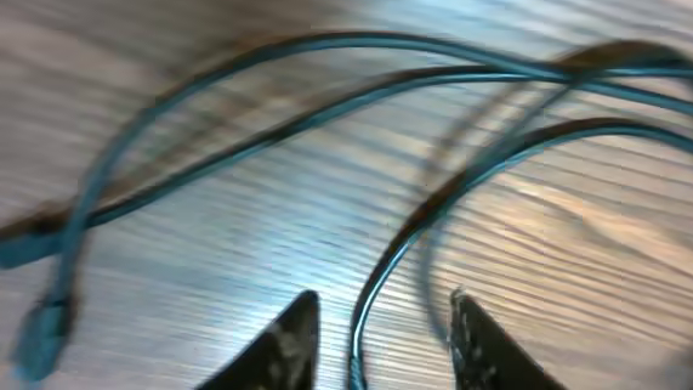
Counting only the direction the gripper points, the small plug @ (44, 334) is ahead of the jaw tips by 32 millimetres.
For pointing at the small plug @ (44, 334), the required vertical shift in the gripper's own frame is down.
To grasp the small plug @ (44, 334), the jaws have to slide left.
